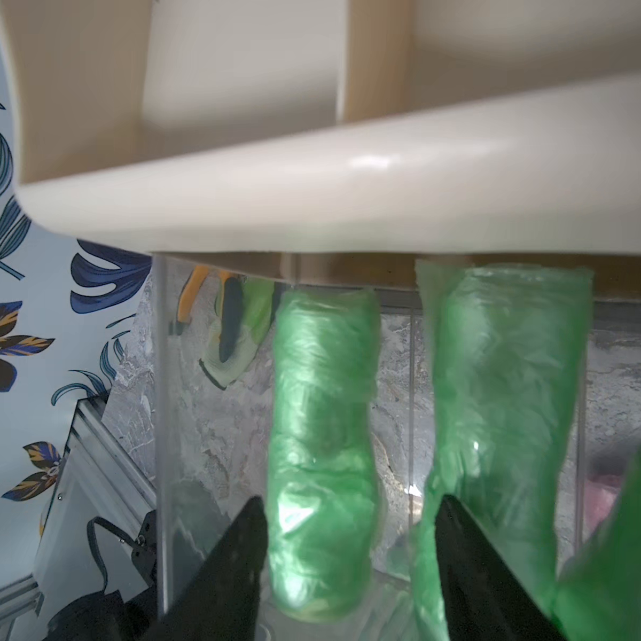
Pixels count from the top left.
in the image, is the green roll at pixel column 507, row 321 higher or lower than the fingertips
In the image, the green roll at pixel column 507, row 321 appears higher than the fingertips.
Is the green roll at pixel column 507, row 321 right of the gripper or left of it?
I'm going with right.
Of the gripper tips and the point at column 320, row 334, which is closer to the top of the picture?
The point at column 320, row 334 is closer to the top edge than the gripper tips.
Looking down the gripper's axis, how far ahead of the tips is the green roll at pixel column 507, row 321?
Approx. 1.6 centimeters.
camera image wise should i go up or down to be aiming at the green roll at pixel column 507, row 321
Needs to go up.
